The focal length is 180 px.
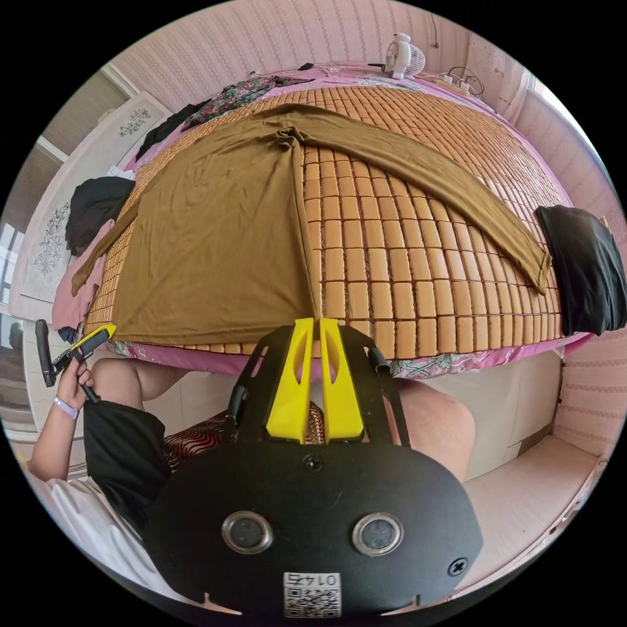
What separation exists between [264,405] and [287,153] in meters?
0.352

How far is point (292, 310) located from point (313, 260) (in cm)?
5.9

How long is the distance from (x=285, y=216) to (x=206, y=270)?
12.4cm

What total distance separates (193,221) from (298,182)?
181 mm

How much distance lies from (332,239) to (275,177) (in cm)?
14.5

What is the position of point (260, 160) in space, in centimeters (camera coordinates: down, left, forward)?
(-27.3, 9.0, 24.0)

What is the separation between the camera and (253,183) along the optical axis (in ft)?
0.752

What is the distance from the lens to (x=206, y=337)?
20.4cm

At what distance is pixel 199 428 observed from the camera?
34.8 cm

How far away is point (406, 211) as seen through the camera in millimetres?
182

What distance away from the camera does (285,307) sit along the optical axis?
0.189m

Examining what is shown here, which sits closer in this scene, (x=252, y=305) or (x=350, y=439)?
(x=350, y=439)

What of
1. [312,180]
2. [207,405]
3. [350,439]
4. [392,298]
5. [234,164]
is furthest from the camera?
[207,405]

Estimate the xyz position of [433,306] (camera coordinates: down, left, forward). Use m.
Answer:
(-0.013, -0.124, 0.164)

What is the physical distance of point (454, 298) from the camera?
160 mm

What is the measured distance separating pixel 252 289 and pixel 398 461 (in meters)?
0.198

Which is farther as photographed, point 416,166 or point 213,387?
point 213,387

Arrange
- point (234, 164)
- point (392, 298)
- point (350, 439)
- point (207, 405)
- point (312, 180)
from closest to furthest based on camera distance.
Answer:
1. point (350, 439)
2. point (392, 298)
3. point (312, 180)
4. point (234, 164)
5. point (207, 405)

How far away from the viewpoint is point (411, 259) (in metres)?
0.174

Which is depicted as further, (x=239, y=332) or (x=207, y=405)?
(x=207, y=405)

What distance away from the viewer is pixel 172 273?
0.230 m

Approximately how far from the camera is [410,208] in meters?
0.182

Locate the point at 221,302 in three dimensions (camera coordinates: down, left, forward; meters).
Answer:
(-0.020, 0.108, 0.205)
